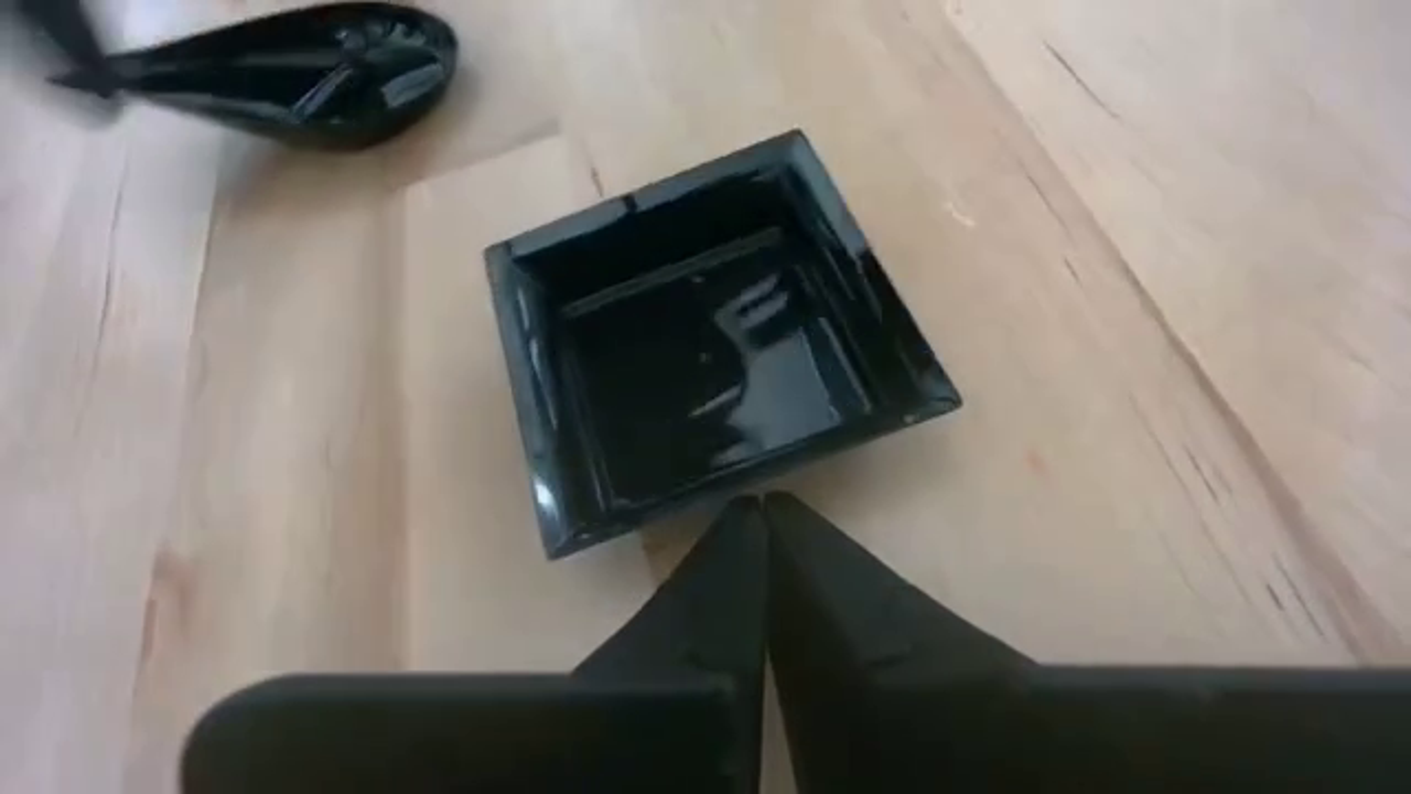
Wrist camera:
With the square plate at (706, 342) as the reference, the teardrop plate at (289, 80) lies to the left in the picture.
In this shot, the vertical image direction of the square plate at (706, 342) with respect to the teardrop plate at (289, 80) is down.
